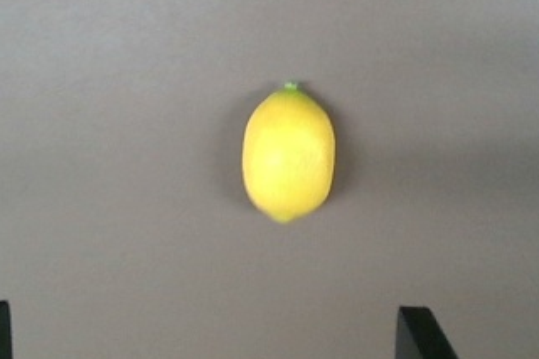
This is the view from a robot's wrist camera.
The lemon sits 421 mm from the camera.
The width of the lemon is 60 mm.
Based on the photo, the length of the lemon is estimated at 94 mm.
